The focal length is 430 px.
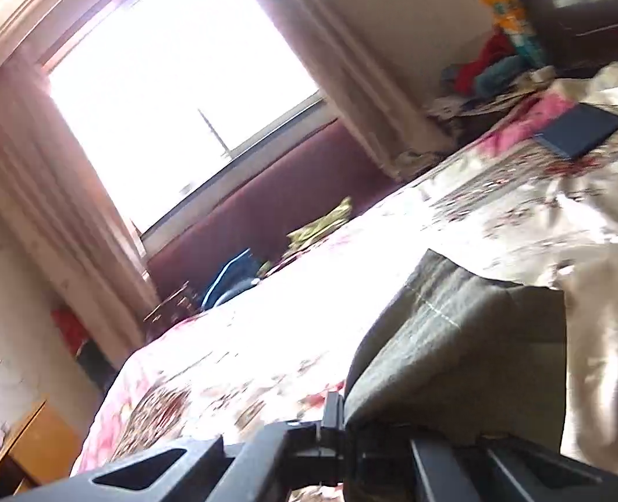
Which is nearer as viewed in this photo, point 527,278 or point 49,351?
point 527,278

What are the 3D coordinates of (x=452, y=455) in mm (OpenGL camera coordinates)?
(27, -38, -72)

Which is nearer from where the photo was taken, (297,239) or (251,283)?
(251,283)

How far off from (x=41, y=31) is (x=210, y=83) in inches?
46.55

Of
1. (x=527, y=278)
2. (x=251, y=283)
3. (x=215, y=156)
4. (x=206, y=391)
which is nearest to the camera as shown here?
(x=527, y=278)

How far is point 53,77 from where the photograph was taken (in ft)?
7.487

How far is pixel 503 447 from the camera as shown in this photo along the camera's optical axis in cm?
7.1

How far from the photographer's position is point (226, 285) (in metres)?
1.906

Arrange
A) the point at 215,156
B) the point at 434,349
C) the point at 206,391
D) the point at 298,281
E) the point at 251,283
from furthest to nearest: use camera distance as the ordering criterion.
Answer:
the point at 215,156 → the point at 251,283 → the point at 298,281 → the point at 206,391 → the point at 434,349

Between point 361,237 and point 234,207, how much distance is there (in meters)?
1.295

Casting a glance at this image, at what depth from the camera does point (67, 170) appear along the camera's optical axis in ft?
7.215

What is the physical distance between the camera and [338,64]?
6.561 ft

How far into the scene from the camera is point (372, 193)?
210.2cm

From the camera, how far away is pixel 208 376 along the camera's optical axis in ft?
2.894

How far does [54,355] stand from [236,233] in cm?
130.7

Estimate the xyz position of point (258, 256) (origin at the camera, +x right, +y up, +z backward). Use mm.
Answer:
(-256, -24, -2192)

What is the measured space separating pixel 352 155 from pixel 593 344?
1887 millimetres

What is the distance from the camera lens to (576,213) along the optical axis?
19.84 inches

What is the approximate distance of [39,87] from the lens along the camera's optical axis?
2109 mm

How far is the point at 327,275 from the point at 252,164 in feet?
4.867

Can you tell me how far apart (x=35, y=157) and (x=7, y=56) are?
0.674 metres

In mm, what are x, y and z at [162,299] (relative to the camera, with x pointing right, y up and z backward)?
(-806, -252, -2280)
